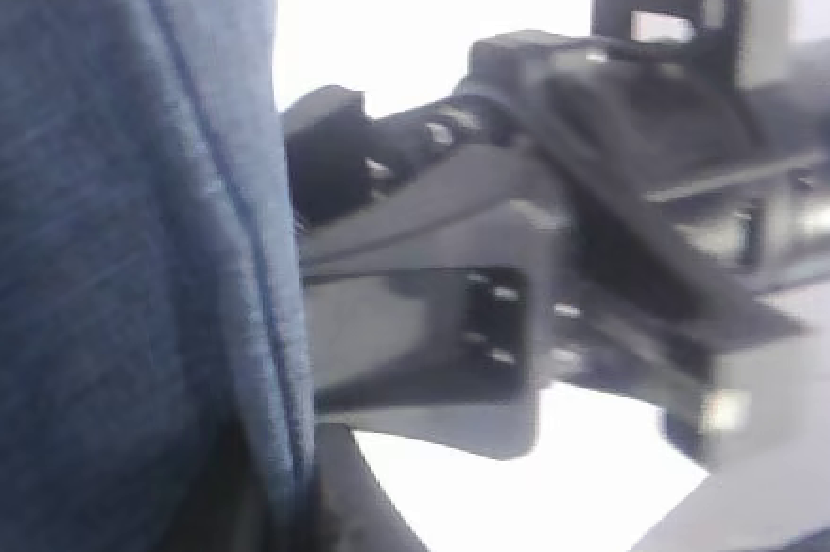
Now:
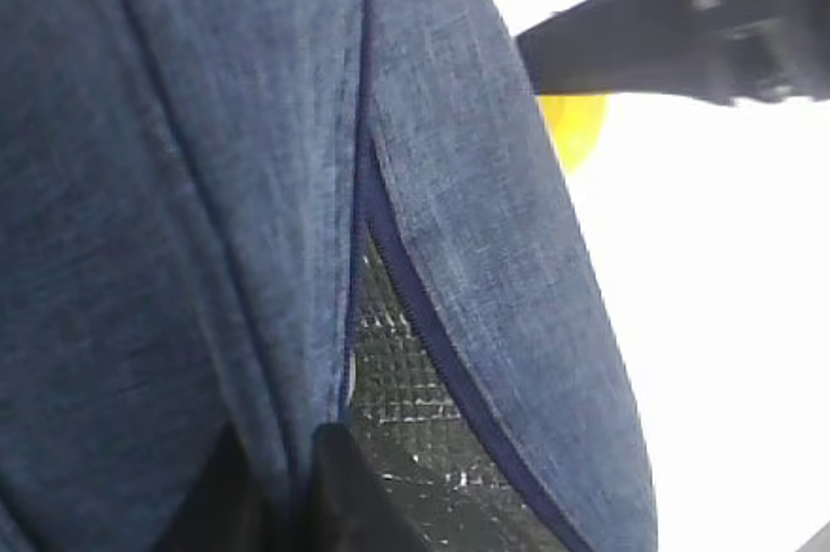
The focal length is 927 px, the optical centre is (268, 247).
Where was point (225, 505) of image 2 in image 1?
on the gripper
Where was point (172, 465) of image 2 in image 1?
moved
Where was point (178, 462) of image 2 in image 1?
moved
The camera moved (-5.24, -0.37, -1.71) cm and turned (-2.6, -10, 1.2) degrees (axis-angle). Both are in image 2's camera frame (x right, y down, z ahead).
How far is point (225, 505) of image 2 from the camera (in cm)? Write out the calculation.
Same point in image 1: it moves with the camera, so can't triangulate
Depth by eye ≈ 9.4 cm
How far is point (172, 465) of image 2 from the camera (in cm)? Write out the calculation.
Same point in image 1: it moved, so can't triangulate
Depth by eye ≈ 11.2 cm
